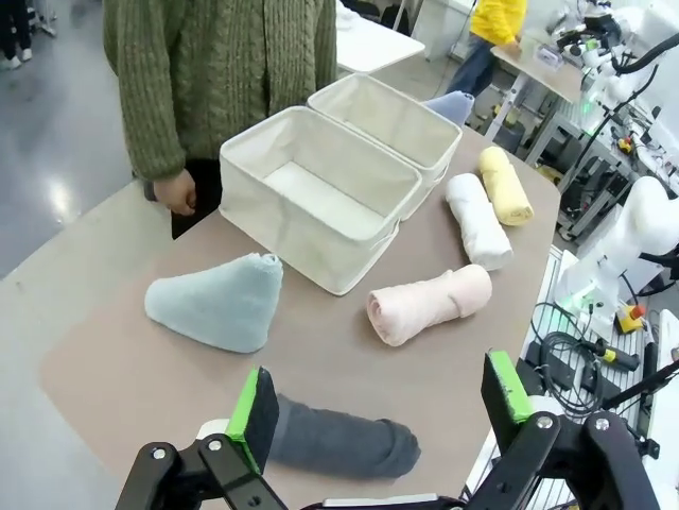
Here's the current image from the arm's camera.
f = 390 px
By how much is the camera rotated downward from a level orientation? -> 51 degrees.
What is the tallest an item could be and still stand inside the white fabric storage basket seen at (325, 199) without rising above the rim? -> 5.2 inches.
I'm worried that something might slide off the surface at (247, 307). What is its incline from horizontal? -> 85 degrees.
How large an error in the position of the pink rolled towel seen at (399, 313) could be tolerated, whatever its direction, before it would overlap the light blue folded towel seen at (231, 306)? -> 6.2 inches.
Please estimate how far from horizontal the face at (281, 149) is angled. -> 86 degrees.
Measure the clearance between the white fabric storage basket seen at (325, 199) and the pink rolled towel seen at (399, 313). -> 1.3 inches.
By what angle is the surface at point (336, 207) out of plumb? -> 89 degrees.
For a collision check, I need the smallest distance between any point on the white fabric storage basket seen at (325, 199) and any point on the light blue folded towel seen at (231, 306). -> 5.2 inches.
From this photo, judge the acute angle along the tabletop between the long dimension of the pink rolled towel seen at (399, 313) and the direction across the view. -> 19 degrees.
